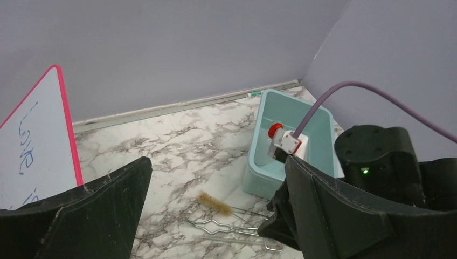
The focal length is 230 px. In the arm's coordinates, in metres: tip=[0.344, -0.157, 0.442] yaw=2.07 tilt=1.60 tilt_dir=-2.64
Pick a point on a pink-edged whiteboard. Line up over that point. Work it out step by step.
Pink-edged whiteboard: at (37, 135)
Where the gripper would land: below the picture
Error right in the picture ≈ -0.259 m
Error up in the picture ≈ 0.167 m
Picture right, in the arm's axes = (cos(yaw), sin(yaw)) = (cos(2.07), sin(2.07)) = (-0.479, 0.878)
Picture up, in the arm's axes = (-sin(yaw), cos(yaw)) = (-0.878, -0.479)
Move = error right × picture right + error up × picture up = -0.259 × (-0.479, 0.878) + 0.167 × (-0.878, -0.479) = (-0.023, -0.307) m
Goal = tip + move = (0.344, -0.157) + (-0.023, -0.307) = (0.321, -0.464) m
Length of the move = √((-0.023)² + (-0.307)²) = 0.308 m
Lined up already (within 0.02 m)? 0.308 ≥ 0.02, so no
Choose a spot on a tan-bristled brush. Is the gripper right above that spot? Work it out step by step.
Tan-bristled brush: at (214, 203)
Where the gripper would land: below the picture
Error right in the picture ≈ 0.072 m
Error up in the picture ≈ 0.155 m
Picture right, in the arm's axes = (cos(yaw), sin(yaw)) = (cos(2.07), sin(2.07)) = (-0.479, 0.878)
Picture up, in the arm's axes = (-sin(yaw), cos(yaw)) = (-0.878, -0.479)
Move = error right × picture right + error up × picture up = 0.072 × (-0.479, 0.878) + 0.155 × (-0.878, -0.479) = (-0.171, -0.011) m
Goal = tip + move = (0.344, -0.157) + (-0.171, -0.011) = (0.173, -0.168) m
Length of the move = √((-0.171)² + (-0.011)²) = 0.171 m
Lined up (within 0.02 m)? 0.171 ≥ 0.02, so no
